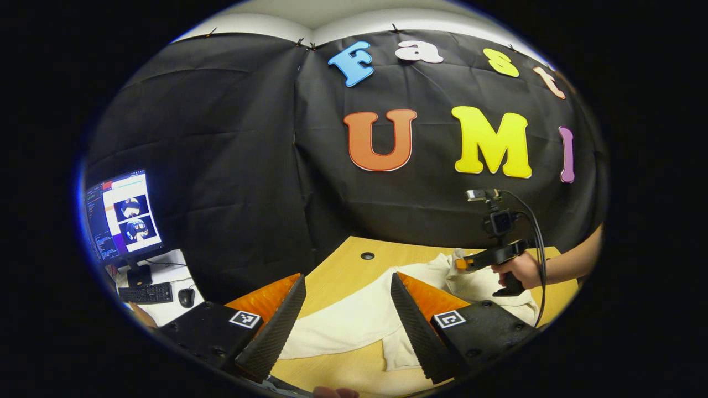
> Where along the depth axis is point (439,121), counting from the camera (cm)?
It's about 53.7 centimeters away.
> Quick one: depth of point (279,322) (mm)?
Point (279,322) sits about 72 millimeters away.
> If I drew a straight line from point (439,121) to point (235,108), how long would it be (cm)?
Around 82.3 centimeters, point to point.
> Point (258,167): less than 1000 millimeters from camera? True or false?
true
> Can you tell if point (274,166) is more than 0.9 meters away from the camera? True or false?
false
